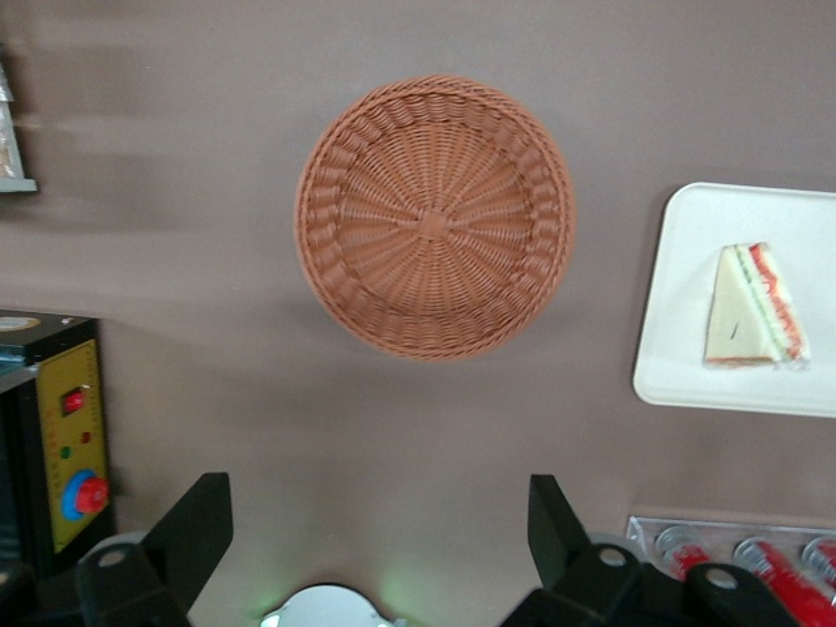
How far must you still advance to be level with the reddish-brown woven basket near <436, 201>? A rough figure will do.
Approximately 0.42 m.
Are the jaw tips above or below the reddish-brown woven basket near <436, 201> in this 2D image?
Below.
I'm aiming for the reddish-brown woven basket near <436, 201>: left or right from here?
Right.
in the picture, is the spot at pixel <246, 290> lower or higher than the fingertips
Higher.
